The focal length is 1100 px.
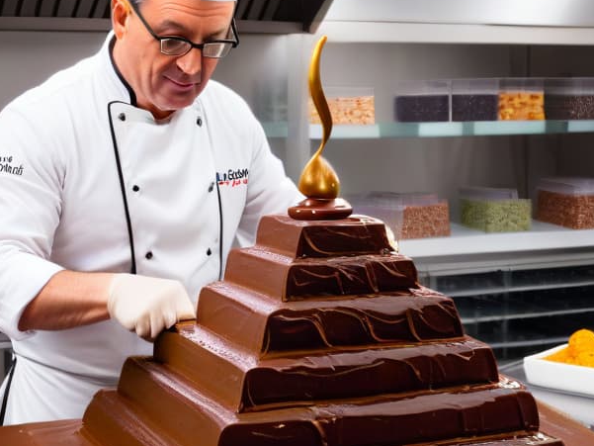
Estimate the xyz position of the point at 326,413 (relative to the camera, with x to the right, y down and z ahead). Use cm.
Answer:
(3, 21, 121)

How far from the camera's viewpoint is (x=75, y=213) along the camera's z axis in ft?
6.73

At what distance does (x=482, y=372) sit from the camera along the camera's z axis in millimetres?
1329

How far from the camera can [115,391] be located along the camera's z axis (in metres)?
1.55

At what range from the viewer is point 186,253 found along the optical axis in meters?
2.18

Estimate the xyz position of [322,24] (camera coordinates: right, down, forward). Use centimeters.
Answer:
(8, -65, 361)

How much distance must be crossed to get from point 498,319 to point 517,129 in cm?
70

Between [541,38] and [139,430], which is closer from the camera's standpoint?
[139,430]

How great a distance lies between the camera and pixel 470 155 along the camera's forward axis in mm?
4394

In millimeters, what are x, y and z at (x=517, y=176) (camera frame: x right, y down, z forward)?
(907, -191, 4519)

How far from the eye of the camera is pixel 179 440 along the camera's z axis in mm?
1277

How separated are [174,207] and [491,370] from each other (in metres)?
0.96

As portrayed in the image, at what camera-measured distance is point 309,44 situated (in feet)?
11.9

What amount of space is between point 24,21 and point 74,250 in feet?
5.47

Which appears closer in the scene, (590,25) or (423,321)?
(423,321)

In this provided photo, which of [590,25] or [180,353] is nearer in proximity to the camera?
[180,353]

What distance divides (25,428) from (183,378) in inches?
13.2

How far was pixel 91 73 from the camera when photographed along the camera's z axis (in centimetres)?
211

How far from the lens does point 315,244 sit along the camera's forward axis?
1.31m

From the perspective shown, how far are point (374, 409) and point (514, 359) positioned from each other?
114 inches

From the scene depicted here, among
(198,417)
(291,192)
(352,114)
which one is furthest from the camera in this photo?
(352,114)

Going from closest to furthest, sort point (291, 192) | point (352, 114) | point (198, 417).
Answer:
point (198, 417) → point (291, 192) → point (352, 114)

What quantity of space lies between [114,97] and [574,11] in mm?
2560
